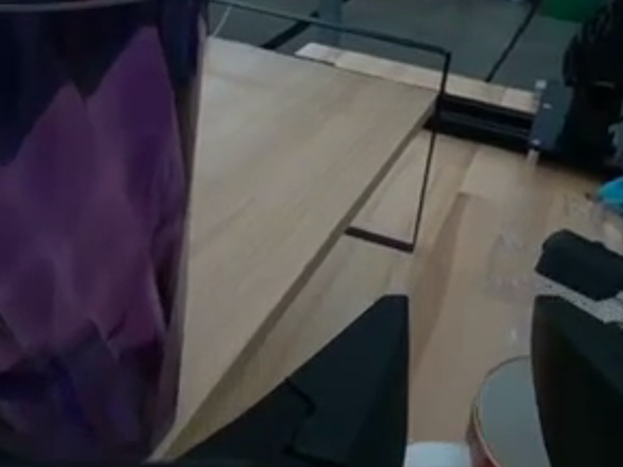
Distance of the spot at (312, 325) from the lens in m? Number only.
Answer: 0.533
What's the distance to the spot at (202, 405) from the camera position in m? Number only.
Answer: 0.269
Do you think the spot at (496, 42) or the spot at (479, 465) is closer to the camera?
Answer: spot at (479, 465)
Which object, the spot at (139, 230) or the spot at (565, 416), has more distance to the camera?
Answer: spot at (139, 230)
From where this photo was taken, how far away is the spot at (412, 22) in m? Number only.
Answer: 3.579
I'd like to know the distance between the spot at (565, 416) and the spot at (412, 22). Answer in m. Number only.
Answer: 3.702
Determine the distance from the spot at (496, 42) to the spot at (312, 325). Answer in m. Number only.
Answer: 3.254
